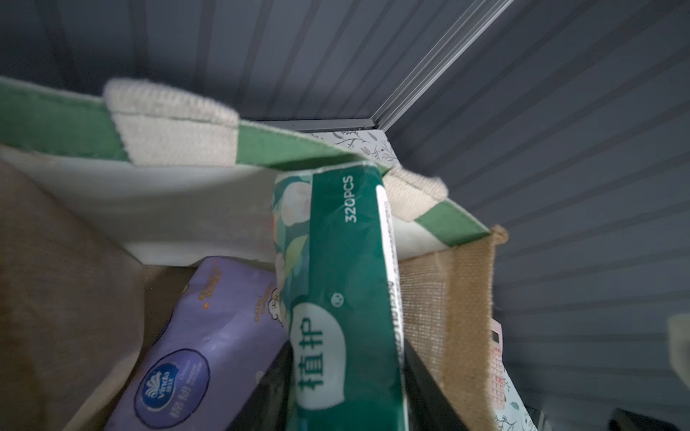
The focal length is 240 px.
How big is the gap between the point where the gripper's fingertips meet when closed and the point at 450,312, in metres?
0.092

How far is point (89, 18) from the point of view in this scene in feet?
0.657

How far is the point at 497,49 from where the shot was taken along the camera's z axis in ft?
1.424

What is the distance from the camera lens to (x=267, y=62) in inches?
12.53

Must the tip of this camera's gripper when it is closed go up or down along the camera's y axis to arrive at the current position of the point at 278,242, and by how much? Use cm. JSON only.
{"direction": "up", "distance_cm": 4.0}

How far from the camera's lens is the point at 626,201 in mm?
365

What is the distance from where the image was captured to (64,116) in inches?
2.89

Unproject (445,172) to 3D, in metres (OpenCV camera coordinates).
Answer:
(0.230, -0.091, 0.553)

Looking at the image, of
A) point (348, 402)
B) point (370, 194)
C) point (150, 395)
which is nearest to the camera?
point (348, 402)

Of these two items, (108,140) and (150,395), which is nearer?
(108,140)

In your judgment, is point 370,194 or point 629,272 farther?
point 629,272

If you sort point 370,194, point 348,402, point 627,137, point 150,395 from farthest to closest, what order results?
point 627,137 → point 150,395 → point 370,194 → point 348,402

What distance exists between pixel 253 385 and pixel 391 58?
490 millimetres

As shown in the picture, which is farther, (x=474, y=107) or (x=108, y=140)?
(x=474, y=107)

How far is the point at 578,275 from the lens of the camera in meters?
0.427

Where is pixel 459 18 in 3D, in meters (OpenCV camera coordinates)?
(0.206, -0.332, 0.435)

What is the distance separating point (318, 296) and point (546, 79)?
0.519 m

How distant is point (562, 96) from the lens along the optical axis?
0.388 meters

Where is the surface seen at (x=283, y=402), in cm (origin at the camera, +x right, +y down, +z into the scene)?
(-1.9, 5.5, 7.5)

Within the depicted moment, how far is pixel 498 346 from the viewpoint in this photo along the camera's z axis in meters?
0.509

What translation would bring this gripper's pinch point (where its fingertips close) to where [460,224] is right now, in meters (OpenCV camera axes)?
(0.070, -0.045, 0.051)

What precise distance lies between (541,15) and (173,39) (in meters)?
0.523

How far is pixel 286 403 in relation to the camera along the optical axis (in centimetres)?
7.9

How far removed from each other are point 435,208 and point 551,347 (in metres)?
0.564

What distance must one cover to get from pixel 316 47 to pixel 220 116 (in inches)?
12.35

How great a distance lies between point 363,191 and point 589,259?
524 millimetres

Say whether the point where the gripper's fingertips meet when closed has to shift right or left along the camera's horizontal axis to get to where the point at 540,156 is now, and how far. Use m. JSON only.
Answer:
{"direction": "right", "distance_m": 0.343}
